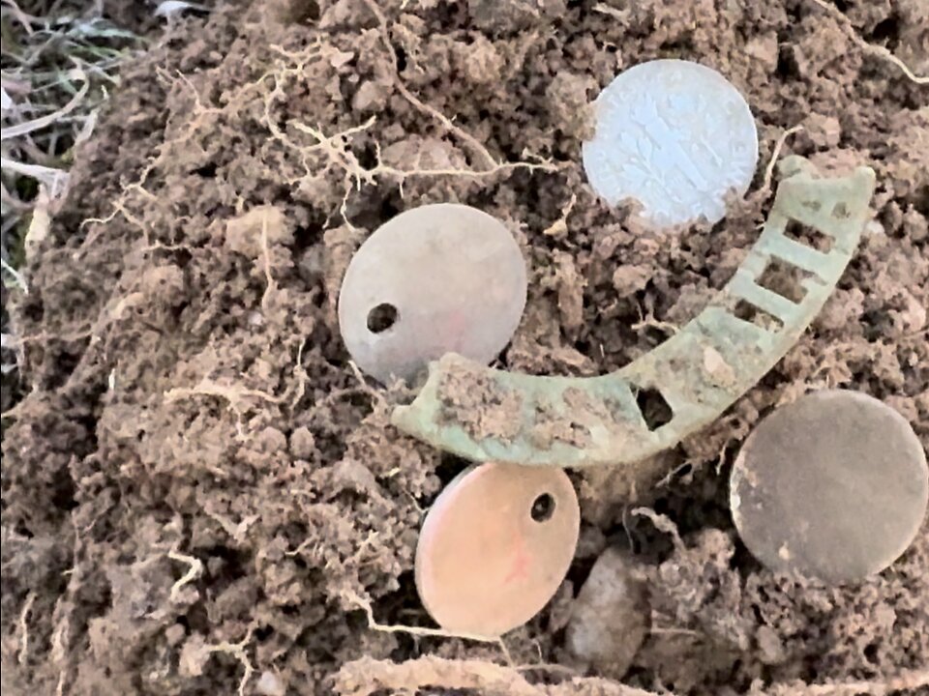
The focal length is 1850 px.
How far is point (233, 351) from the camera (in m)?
0.207
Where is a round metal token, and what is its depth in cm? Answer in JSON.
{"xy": [830, 487], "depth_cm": 21.3}
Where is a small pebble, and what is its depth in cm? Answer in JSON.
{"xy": [610, 616], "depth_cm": 21.4}
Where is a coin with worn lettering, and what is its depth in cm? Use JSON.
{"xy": [672, 142], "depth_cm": 21.7}
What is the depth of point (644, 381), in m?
0.210
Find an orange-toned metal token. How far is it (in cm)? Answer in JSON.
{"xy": [495, 546], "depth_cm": 20.6}
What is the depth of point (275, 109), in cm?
21.3
